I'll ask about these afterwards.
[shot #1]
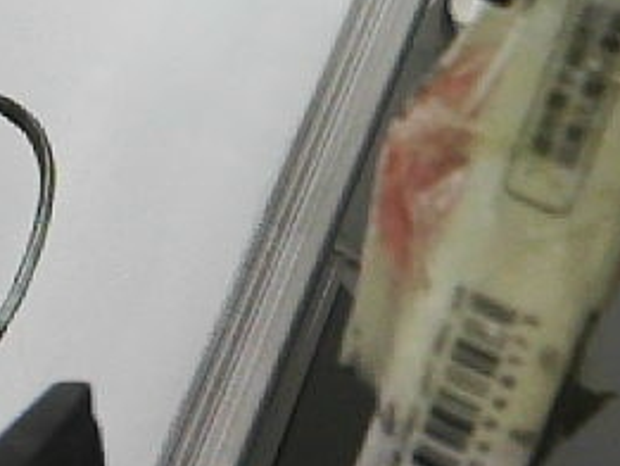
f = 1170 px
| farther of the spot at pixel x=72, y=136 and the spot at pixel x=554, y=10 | spot at pixel x=72, y=136 |
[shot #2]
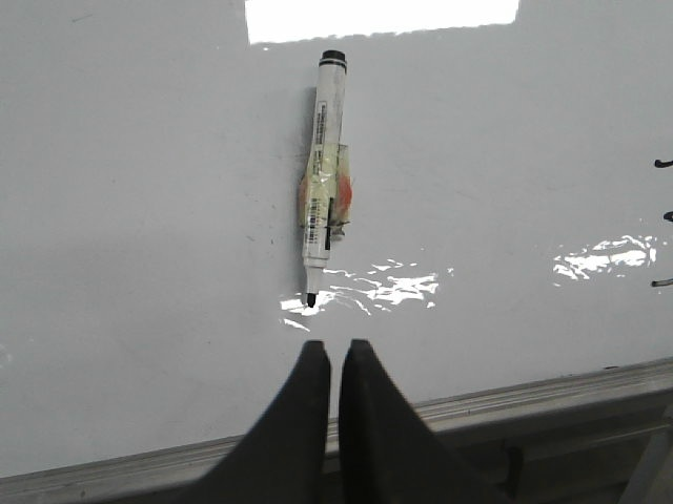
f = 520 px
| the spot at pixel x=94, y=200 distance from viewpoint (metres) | 0.273 |
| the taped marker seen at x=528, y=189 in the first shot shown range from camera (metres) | 0.095 |
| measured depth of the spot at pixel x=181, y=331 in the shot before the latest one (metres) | 0.278 |
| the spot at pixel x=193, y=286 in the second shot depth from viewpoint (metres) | 0.279 |
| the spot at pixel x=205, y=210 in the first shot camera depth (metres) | 0.283 |
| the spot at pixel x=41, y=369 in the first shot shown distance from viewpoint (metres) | 0.261 |
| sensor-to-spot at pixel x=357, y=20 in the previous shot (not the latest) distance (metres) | 0.305 |
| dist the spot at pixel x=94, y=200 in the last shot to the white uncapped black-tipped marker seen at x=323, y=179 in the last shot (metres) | 0.120 |
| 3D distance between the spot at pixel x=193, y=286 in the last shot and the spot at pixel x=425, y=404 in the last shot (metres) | 0.146 |
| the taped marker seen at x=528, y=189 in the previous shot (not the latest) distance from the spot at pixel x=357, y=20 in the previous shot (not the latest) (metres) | 0.217 |
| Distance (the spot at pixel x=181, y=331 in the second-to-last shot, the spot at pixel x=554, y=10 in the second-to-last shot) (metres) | 0.197 |
